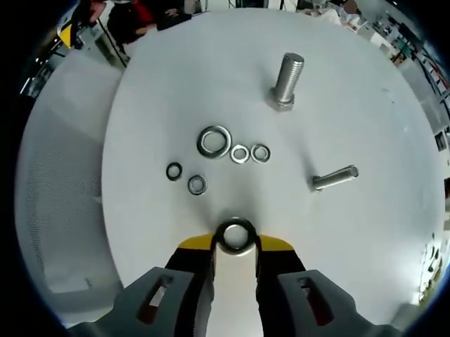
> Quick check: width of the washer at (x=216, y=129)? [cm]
3.4 cm
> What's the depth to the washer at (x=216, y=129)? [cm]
14.7 cm
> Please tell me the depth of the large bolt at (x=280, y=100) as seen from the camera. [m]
0.136 m
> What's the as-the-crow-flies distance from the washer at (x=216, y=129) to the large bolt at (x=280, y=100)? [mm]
74 mm
